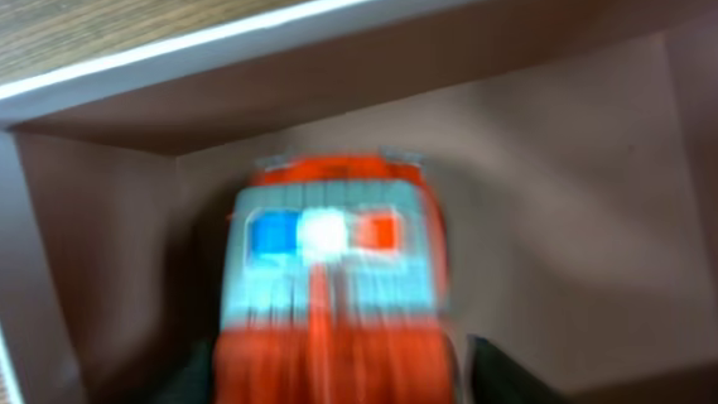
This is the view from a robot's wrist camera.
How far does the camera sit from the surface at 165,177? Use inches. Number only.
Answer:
5.8
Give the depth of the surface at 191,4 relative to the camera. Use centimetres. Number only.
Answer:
15.3
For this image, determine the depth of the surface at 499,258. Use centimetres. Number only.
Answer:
15.5
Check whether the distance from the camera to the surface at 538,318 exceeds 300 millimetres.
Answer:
No
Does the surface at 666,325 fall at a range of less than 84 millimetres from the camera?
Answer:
No
